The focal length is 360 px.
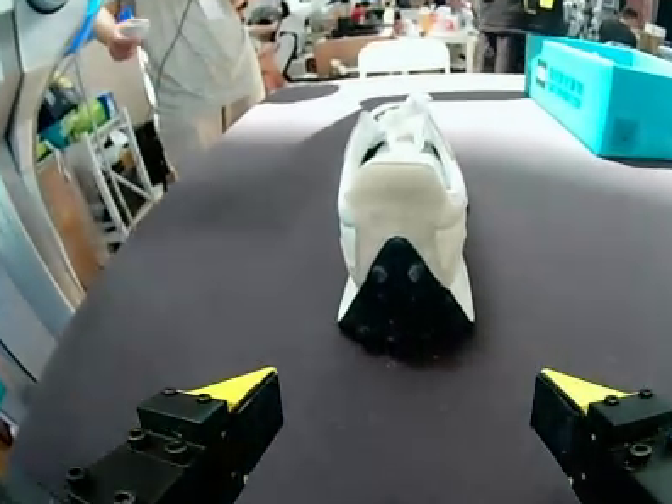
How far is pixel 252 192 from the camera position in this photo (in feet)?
1.47

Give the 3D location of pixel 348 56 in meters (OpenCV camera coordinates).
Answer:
(0.040, -1.506, 2.486)

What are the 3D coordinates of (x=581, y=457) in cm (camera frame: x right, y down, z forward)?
(5.3, 4.9, 5.7)

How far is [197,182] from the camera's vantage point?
0.52m

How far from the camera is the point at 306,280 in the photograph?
299 millimetres

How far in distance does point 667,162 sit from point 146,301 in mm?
712

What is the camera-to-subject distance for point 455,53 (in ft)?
7.64

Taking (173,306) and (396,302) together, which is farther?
(173,306)

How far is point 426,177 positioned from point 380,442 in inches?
5.80

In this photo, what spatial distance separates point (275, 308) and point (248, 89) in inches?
38.79

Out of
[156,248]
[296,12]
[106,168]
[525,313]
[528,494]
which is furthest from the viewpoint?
[296,12]

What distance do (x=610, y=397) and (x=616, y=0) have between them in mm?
5904

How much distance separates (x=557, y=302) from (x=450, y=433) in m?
0.13

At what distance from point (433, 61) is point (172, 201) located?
1527 mm

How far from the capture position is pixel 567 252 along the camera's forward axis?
10.38 inches

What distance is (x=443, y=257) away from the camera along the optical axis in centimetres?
19.4

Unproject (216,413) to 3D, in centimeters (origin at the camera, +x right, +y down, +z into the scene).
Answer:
(-3.1, 3.9, 8.0)

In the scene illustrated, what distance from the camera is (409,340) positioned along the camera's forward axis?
224 mm

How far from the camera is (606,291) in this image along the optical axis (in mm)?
220

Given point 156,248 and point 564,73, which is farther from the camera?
point 564,73

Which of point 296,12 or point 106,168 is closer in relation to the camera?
point 106,168

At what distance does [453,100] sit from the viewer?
64.9 cm

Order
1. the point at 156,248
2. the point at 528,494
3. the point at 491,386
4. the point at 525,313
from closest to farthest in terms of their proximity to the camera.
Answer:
the point at 528,494 < the point at 491,386 < the point at 525,313 < the point at 156,248
